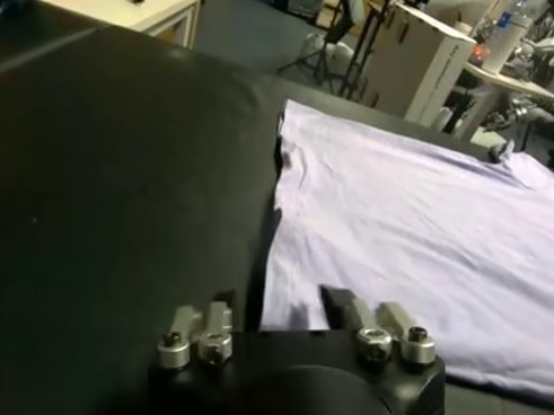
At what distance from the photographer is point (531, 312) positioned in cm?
31.2

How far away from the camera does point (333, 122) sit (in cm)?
52.6

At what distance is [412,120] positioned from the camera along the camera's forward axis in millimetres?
1350

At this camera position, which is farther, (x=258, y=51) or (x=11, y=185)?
(x=258, y=51)

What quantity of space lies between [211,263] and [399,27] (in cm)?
162.7

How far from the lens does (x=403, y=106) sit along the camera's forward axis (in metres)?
1.378

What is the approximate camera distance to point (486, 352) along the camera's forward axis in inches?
10.78

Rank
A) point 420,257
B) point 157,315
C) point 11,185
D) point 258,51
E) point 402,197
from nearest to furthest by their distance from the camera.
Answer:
point 157,315 → point 11,185 → point 420,257 → point 402,197 → point 258,51

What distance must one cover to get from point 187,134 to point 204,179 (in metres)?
0.078

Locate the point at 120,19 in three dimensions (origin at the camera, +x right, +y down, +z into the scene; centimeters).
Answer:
(-27.7, -33.1, 64.5)

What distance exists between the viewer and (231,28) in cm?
400.6

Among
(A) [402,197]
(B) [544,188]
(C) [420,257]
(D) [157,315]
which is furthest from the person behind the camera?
(B) [544,188]

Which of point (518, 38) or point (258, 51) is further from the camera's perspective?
point (258, 51)

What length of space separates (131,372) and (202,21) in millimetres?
4301

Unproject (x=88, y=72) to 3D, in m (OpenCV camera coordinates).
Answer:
(-0.225, -0.160, 0.434)

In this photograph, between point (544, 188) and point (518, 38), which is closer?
point (544, 188)

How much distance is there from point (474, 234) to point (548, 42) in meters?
2.605

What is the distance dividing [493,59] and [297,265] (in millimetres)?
1434

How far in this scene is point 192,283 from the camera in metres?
0.244

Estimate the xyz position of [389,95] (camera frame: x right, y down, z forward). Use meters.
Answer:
(0.464, -0.463, 1.539)

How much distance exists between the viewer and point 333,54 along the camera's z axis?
3532mm

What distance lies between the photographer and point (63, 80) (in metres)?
0.403

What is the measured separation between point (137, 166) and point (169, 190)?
4.0 cm
